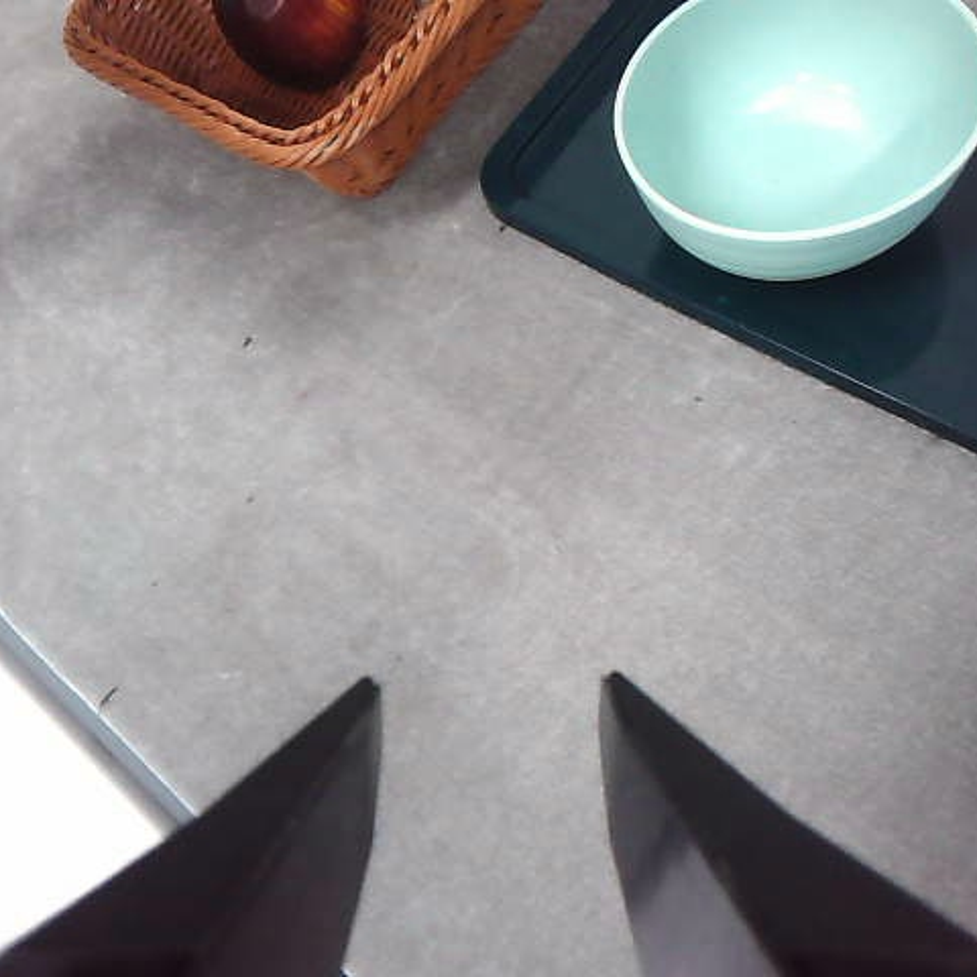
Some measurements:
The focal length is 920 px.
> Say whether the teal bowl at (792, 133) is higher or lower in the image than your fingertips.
Higher.
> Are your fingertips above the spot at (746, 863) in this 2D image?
Yes.
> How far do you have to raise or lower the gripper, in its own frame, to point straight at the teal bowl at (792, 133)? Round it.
Up 7 cm.
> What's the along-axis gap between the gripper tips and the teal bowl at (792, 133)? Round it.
29 cm.
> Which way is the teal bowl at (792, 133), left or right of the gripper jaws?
Right.
